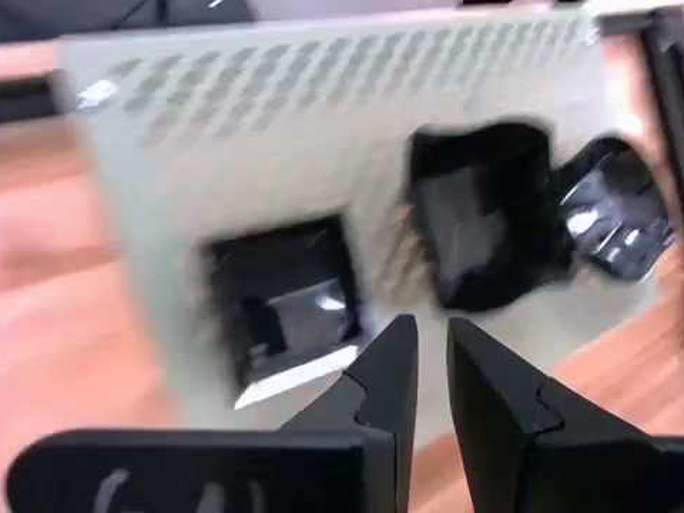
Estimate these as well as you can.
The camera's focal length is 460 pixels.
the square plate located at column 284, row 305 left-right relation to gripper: Left
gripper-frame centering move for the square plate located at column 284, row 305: Left by 5.8cm, down by 2.8cm
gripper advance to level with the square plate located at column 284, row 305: 7.9cm
